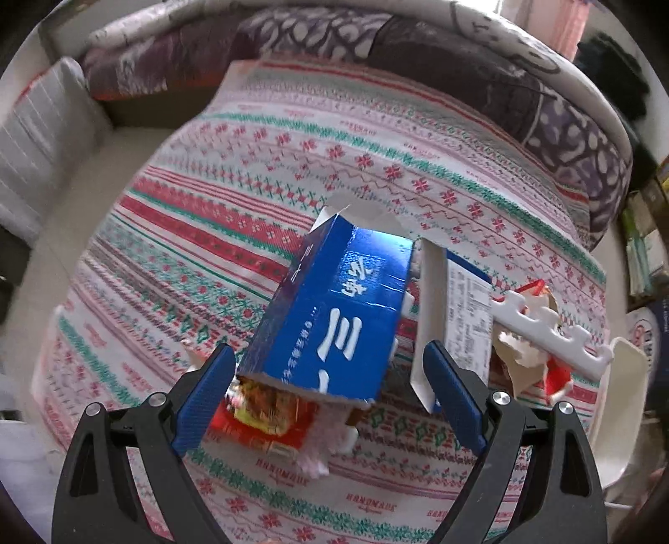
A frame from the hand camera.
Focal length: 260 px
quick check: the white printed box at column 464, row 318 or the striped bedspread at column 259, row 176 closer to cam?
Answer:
The white printed box.
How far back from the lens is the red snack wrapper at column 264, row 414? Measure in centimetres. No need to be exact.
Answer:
12 centimeters.
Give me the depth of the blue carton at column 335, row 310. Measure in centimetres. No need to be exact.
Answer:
13 centimeters.
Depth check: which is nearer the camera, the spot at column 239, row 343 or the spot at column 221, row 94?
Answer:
The spot at column 239, row 343.
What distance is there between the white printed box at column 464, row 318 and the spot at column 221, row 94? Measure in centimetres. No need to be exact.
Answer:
47 centimeters.
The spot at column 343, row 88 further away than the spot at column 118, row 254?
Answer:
Yes.
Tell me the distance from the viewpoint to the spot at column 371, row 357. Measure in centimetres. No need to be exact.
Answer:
12 centimeters.
